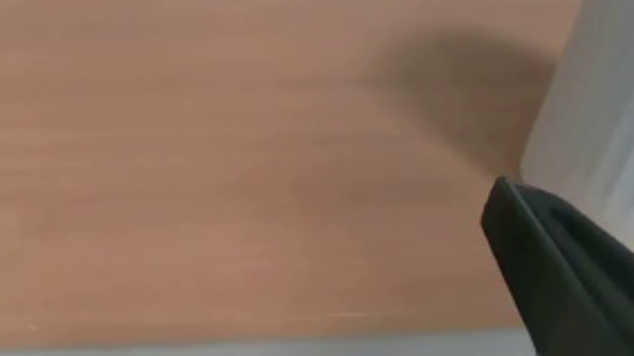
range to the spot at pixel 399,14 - 73.1 centimetres
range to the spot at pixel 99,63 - 61.2 centimetres
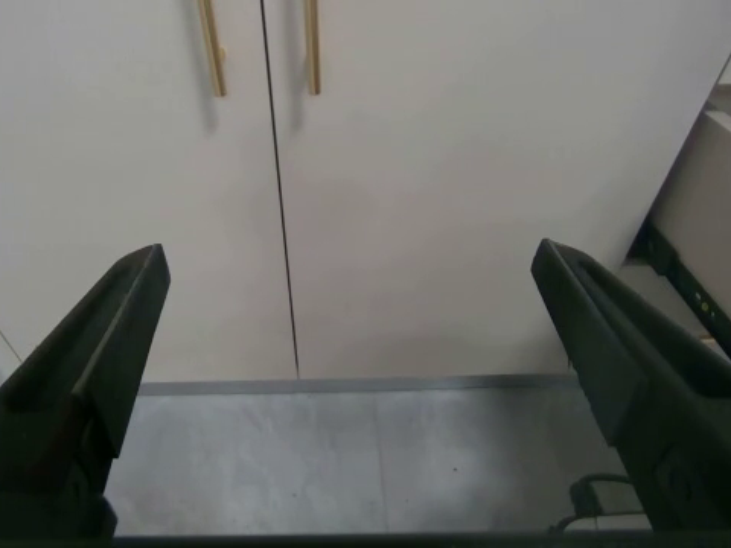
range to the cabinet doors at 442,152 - 49.8 centimetres
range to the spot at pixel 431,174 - 51.5 centimetres
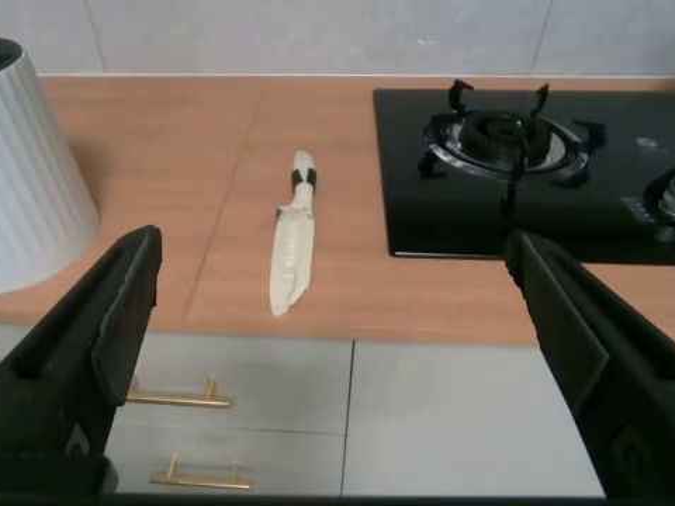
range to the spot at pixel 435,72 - 85.1 centimetres
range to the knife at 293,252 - 47.3 centimetres
